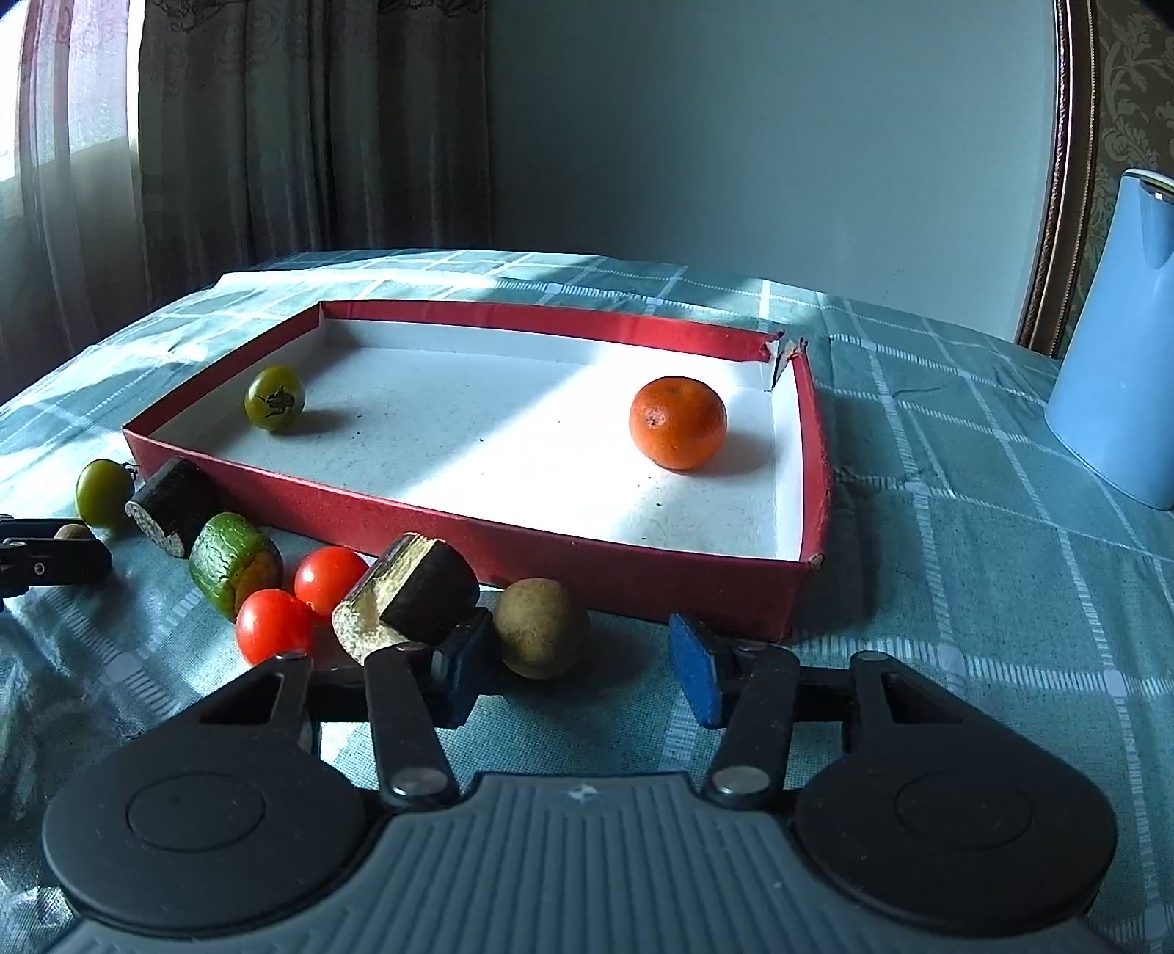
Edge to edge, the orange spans 4 cm.
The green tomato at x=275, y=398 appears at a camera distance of 25 cm.
